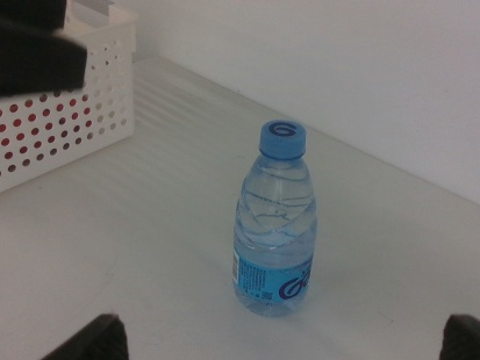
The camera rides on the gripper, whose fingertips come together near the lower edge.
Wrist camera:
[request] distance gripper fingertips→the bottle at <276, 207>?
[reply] The bottle at <276, 207> sits 0.253 meters from the gripper's fingertips.
